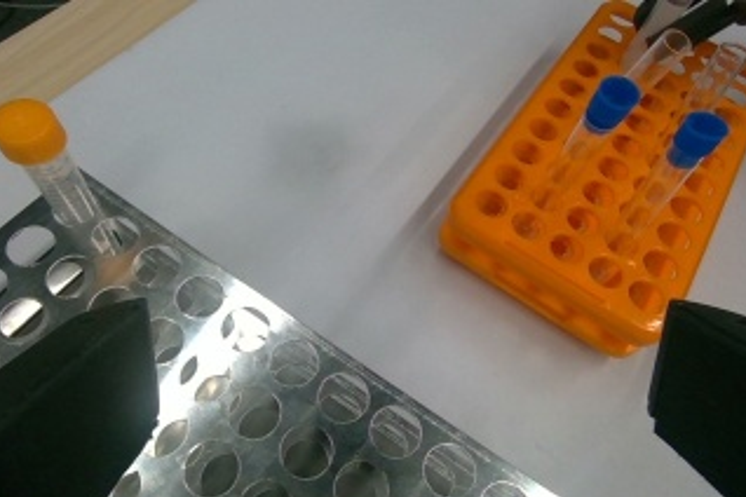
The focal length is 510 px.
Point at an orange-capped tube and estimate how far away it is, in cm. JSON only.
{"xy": [26, 130], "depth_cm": 16.6}
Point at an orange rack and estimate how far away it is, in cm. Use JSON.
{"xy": [533, 249], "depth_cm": 25.7}
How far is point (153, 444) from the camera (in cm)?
17.7
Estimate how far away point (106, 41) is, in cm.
39.3
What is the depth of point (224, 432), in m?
0.181
